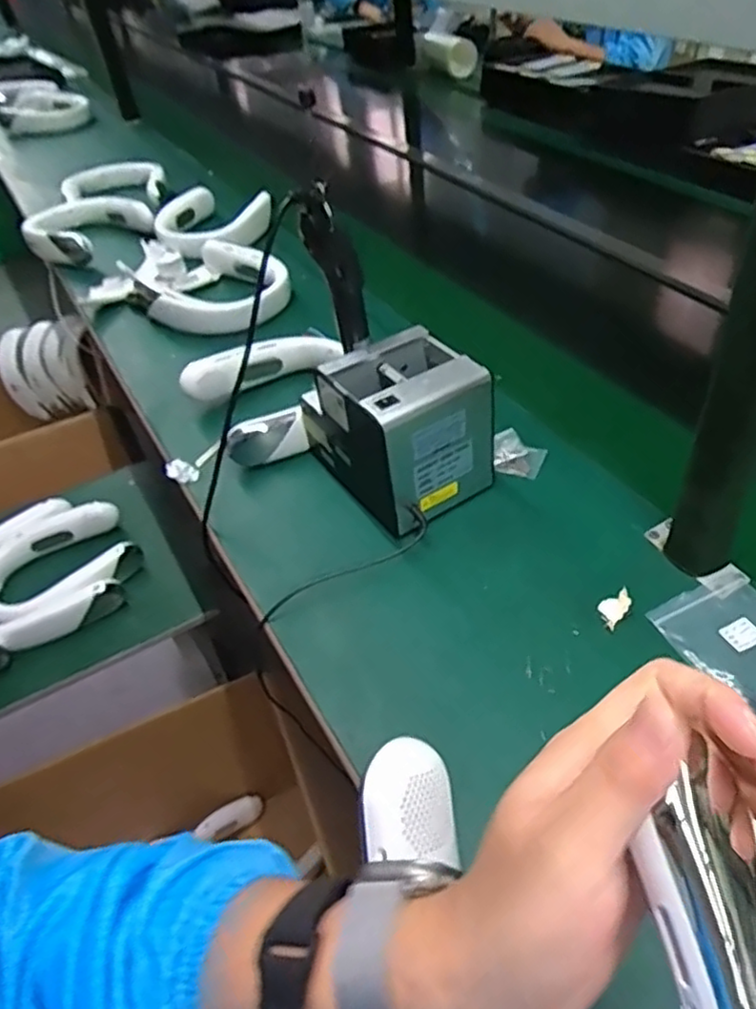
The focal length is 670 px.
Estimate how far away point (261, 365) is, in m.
0.846
